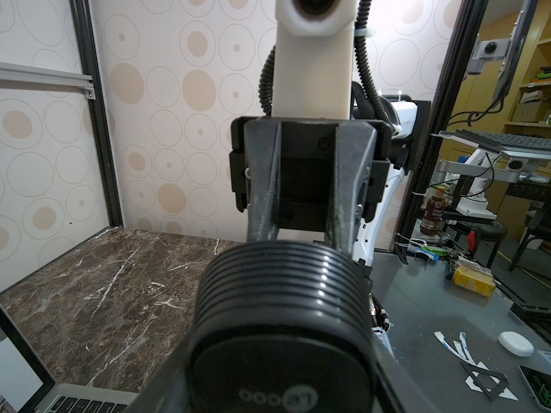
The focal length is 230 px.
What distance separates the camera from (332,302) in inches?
2.38

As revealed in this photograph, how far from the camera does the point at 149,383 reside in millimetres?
66

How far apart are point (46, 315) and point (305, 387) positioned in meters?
0.644

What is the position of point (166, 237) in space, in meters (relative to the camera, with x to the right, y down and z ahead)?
(-0.353, 0.096, 0.759)

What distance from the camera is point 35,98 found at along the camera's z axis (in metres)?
0.572

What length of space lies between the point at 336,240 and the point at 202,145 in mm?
745

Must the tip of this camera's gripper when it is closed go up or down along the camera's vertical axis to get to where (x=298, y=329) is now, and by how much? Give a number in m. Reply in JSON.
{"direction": "up", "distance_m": 0.022}

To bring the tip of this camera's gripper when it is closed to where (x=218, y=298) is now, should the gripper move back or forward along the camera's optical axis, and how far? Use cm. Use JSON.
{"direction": "back", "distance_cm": 3.0}

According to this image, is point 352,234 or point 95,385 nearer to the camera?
point 352,234

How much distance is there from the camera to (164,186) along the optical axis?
32.04 inches

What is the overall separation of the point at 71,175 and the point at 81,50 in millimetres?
333

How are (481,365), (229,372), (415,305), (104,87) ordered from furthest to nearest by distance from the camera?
(104,87), (415,305), (481,365), (229,372)

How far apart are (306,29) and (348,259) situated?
10.5cm

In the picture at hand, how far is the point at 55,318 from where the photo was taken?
46.8cm

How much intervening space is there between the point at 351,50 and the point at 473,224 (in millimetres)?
1387

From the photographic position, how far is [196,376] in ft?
0.213

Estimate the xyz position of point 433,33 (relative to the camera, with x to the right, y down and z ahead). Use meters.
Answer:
(0.413, -0.422, 0.595)

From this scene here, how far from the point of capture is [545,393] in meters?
0.396

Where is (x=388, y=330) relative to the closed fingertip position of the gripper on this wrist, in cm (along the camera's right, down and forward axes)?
(24.7, 20.3, 40.7)

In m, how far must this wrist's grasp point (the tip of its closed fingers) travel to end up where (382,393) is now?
0.041

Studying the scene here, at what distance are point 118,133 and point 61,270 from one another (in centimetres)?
41.6

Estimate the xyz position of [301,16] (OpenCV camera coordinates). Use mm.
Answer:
(12, -85, 109)

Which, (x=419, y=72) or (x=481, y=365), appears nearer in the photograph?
(x=481, y=365)

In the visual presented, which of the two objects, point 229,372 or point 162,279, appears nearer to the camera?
point 229,372

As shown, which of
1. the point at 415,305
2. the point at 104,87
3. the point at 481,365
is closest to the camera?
the point at 481,365

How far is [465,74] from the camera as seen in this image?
0.598 m

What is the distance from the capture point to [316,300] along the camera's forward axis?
0.196 ft
